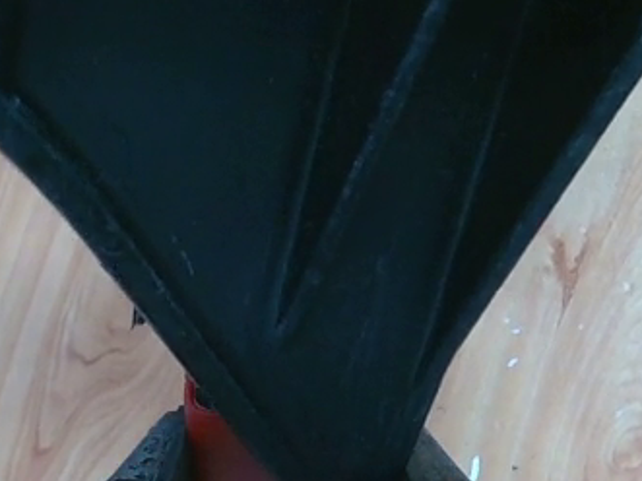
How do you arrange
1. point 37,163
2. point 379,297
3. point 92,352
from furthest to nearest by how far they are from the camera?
1. point 92,352
2. point 379,297
3. point 37,163

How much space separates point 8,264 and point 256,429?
0.278m

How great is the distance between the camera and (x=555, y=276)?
286 mm

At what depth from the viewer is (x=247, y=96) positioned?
0.274 ft

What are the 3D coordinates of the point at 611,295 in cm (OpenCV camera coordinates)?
(9.6, 1.9, 28.0)

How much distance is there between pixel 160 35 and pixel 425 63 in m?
0.027

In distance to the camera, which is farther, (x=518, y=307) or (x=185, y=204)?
(x=518, y=307)

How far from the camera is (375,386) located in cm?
10.5

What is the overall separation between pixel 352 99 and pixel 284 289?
0.022 meters

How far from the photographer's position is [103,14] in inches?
2.98

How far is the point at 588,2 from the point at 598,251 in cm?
21.3

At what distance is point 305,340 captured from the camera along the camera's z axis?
0.098 metres

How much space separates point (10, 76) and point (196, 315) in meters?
0.031

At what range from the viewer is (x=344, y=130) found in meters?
0.088

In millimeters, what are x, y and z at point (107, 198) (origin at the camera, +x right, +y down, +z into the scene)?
(-20, -4, 81)

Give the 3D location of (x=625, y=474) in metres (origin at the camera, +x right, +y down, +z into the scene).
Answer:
(0.098, 0.075, 0.265)

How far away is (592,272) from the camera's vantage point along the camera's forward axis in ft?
0.929

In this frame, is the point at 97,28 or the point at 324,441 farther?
the point at 324,441

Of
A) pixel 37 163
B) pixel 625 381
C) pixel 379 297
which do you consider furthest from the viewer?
pixel 625 381

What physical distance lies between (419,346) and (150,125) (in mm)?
44

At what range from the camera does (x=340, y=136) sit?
0.291 ft

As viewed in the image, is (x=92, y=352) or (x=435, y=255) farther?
(x=92, y=352)

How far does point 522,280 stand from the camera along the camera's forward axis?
0.289 meters
